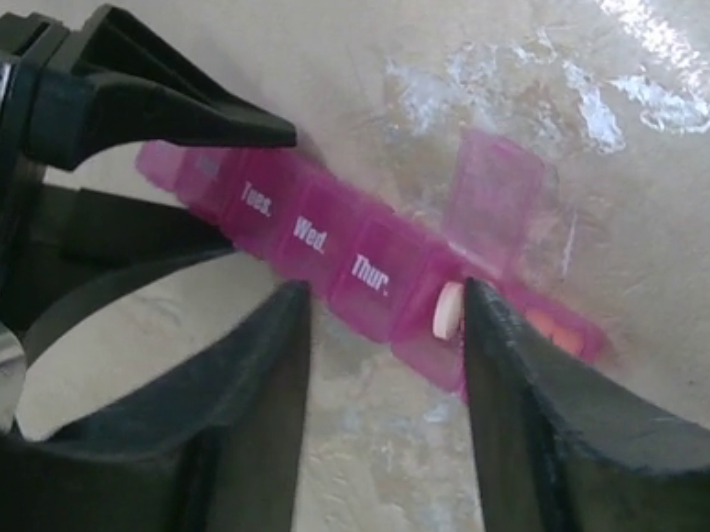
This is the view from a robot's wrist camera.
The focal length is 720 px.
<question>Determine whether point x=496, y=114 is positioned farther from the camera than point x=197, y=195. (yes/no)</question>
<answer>No</answer>
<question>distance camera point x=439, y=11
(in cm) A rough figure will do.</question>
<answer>25 cm</answer>
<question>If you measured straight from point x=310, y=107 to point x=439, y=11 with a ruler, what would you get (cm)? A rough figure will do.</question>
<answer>6 cm</answer>
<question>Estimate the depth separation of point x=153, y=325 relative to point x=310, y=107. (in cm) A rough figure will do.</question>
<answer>5 cm</answer>
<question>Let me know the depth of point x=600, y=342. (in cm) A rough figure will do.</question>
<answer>21 cm</answer>
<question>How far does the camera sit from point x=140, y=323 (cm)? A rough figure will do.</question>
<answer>33 cm</answer>
